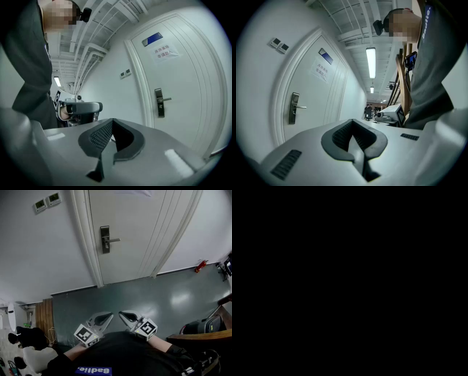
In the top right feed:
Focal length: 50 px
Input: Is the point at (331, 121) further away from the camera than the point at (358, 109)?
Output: nope
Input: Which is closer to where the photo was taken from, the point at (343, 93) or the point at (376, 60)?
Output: Pretty sure it's the point at (343, 93).
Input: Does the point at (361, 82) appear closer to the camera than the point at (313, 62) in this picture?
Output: nope
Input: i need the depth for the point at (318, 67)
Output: I'd say 2.1 feet.
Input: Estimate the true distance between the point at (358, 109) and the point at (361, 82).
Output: My estimate is 4.5 feet.
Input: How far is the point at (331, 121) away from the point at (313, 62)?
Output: Best guess: 3.4 feet.
